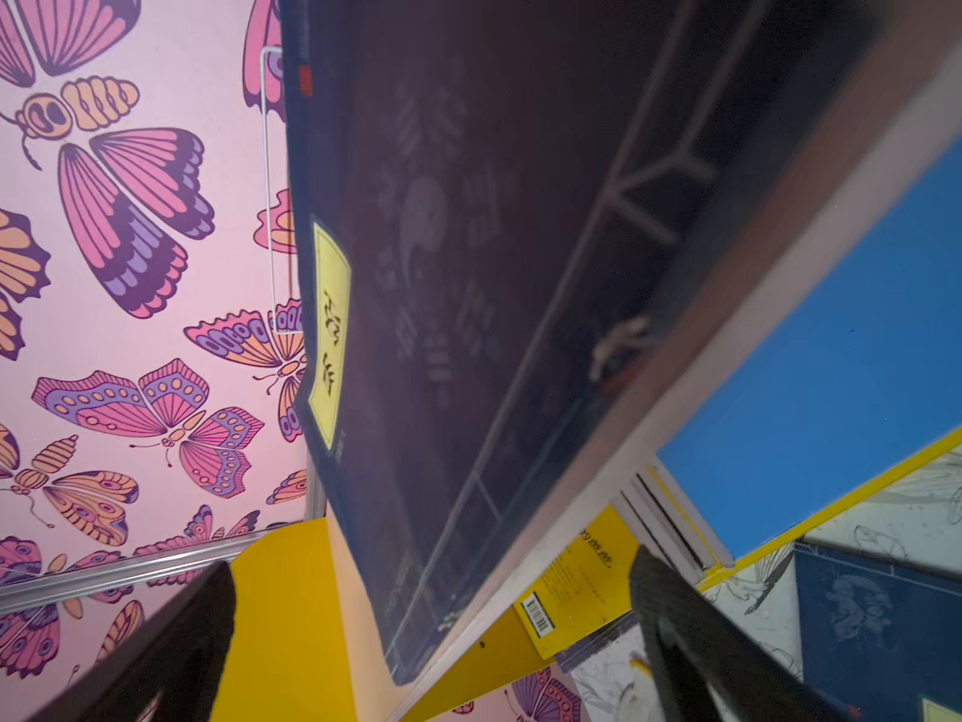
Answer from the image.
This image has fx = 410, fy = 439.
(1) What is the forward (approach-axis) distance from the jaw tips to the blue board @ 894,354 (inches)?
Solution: 5.5 inches
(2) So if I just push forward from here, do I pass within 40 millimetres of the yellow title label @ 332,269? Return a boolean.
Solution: false
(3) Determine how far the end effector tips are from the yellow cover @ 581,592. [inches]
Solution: 13.2 inches
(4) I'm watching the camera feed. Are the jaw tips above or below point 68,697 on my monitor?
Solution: above
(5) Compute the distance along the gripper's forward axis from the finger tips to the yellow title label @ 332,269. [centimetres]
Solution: 7.2 centimetres
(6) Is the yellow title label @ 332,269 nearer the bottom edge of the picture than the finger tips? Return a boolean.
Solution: false
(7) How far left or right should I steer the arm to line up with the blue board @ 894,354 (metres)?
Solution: right: 0.253 metres
